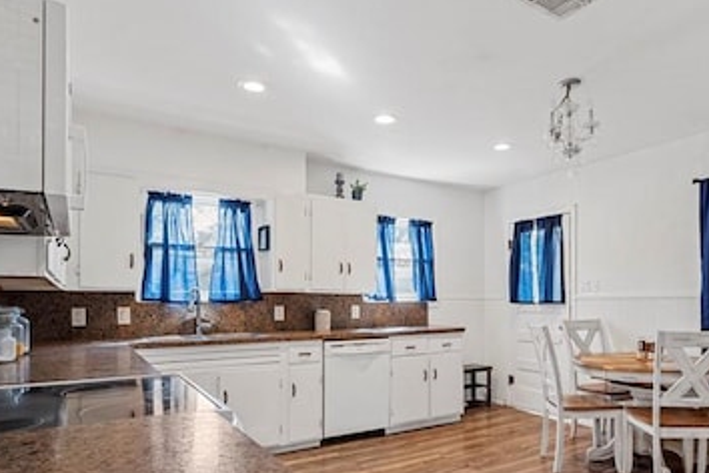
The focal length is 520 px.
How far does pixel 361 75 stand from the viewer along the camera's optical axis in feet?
10.2

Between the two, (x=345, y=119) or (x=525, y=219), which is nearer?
(x=345, y=119)

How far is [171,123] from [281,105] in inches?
38.5

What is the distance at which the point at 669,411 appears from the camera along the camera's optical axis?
289 cm

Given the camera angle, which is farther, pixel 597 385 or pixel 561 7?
pixel 597 385

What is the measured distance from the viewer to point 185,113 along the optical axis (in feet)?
12.7

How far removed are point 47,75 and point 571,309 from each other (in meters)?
4.58

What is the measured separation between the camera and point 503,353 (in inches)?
217

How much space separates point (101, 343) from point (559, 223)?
4.00 meters

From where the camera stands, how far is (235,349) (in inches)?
148

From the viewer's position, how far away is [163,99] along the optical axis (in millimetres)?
3645

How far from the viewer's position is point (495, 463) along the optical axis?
11.1ft

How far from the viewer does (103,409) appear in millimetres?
1289

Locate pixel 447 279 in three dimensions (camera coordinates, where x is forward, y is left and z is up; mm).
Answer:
(5719, -1072, -505)

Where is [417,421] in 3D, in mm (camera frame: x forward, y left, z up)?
(4466, -584, -1681)

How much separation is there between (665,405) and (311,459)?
7.94 feet

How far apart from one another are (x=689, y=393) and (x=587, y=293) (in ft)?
5.52

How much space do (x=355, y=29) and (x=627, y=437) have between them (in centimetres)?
289

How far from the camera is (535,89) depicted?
316 cm

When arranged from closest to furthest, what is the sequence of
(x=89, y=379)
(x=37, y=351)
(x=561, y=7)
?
(x=89, y=379)
(x=561, y=7)
(x=37, y=351)

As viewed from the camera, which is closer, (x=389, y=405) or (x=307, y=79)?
(x=307, y=79)

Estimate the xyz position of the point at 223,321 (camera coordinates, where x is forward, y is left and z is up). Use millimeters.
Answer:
(4335, 1030, -720)

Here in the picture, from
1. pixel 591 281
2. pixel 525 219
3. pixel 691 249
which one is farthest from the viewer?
pixel 525 219
